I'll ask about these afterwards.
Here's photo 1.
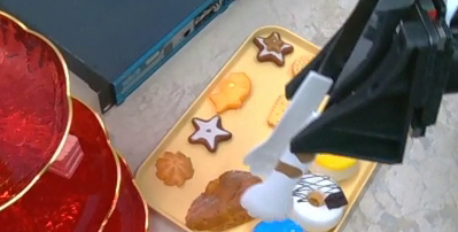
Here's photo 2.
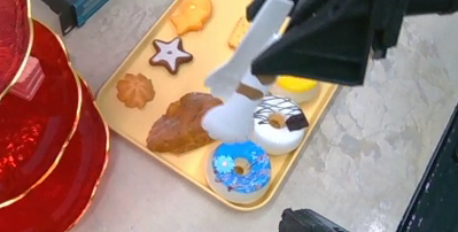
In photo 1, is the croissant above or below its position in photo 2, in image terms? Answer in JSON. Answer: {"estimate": "below"}
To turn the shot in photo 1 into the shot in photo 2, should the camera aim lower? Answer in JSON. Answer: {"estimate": "yes"}
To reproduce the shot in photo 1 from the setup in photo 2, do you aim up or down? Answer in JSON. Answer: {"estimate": "up"}
